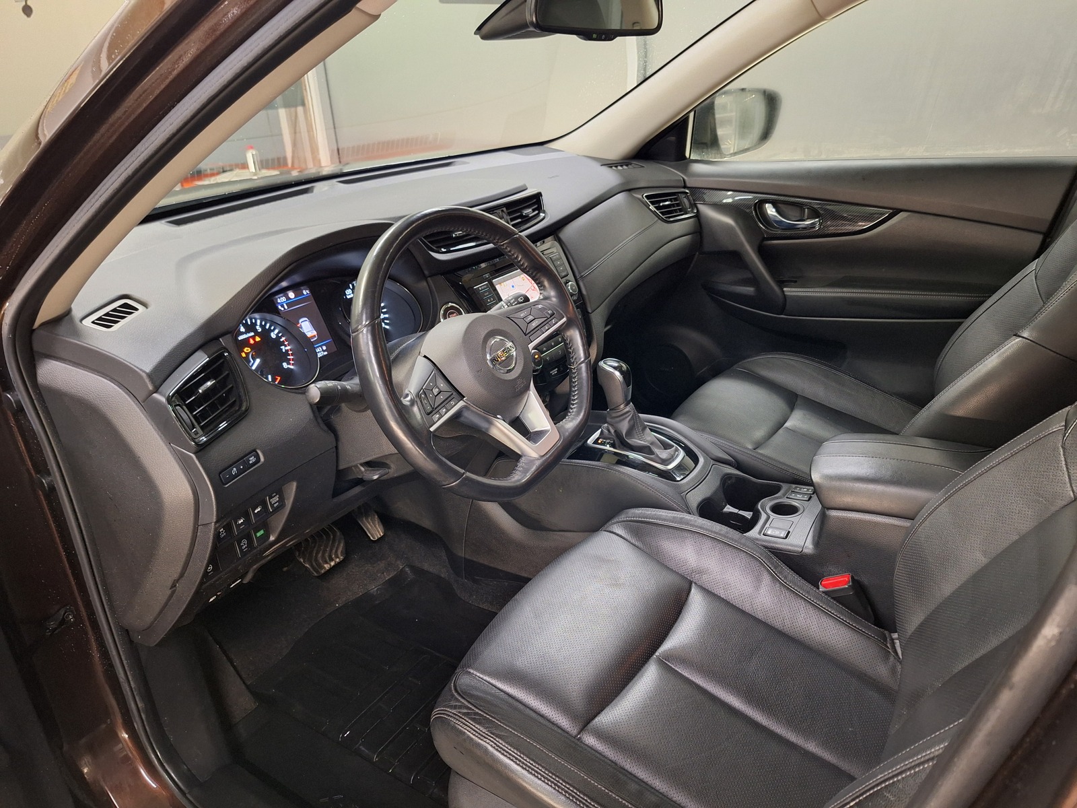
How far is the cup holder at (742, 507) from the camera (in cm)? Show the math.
Endpoints: (698, 513), (781, 487)
True size ≈ 14.7 cm
Size in pixels = √((781 − 698)² + (513 − 487)²) = 87 px
Focal length ≈ 720 px
Depth = focal length × true size / size in pixels = 720 × 14.7 / 87 = 121.7 cm
